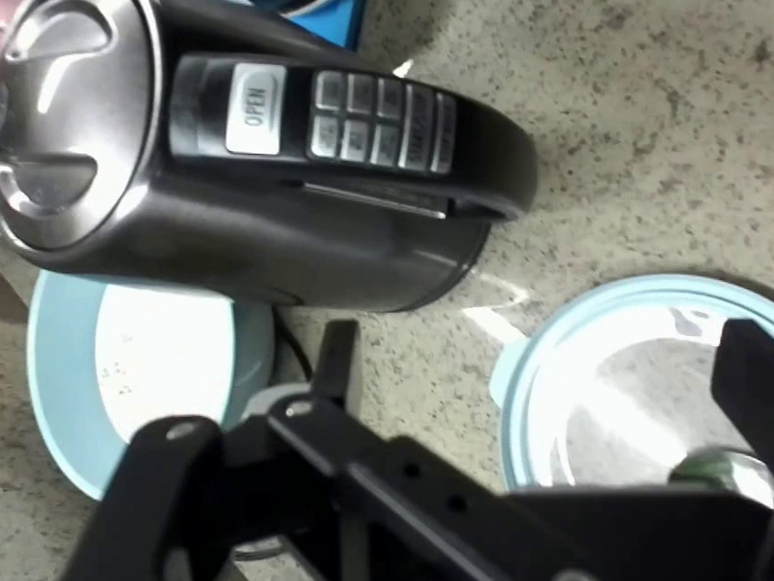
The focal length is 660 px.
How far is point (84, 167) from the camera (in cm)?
23.8
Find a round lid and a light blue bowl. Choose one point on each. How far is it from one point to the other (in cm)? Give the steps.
Round lid: pixel (600, 385), depth ≈ 38.2 cm
Light blue bowl: pixel (85, 444), depth ≈ 49.2 cm
Offset in the image plane ≈ 35.9 cm
Depth offset = 49.2 − 38.2 = 11.0 cm
Distance = √(offset in the image plane² + depth offset²) = √(35.9² + 11.0²) = 37.5 cm
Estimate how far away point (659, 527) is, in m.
0.090
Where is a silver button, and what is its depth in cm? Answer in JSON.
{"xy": [325, 124], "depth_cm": 21.7}
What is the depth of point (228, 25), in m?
0.246
